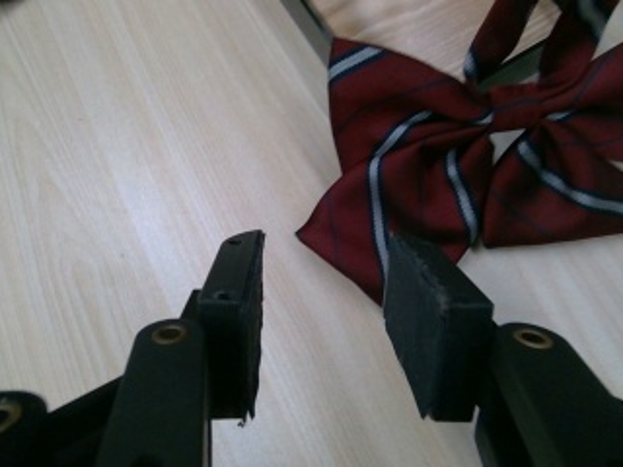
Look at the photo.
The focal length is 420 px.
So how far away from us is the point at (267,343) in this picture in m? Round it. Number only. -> 0.19
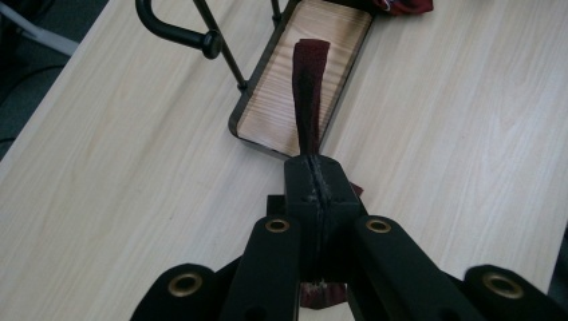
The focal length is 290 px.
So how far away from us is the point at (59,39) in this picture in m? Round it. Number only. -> 1.29
